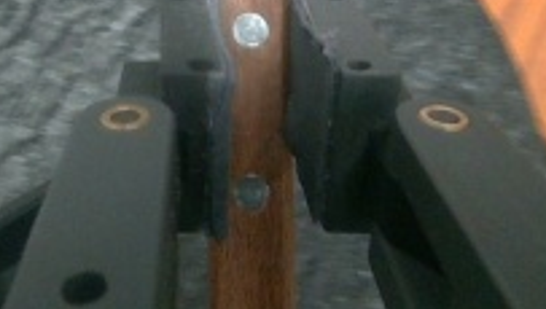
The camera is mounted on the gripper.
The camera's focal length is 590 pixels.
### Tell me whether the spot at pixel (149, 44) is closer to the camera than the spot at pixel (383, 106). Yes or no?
No

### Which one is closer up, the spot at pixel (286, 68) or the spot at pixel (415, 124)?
The spot at pixel (415, 124) is closer to the camera.

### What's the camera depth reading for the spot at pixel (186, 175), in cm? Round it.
The camera is 9 cm from the spot at pixel (186, 175).

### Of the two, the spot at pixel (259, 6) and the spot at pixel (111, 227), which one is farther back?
The spot at pixel (259, 6) is the farther one.

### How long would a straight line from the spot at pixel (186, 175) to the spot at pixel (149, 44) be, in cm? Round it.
That's roughly 8 cm.

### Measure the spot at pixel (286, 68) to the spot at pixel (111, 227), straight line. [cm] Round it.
Somewhere around 5 cm.

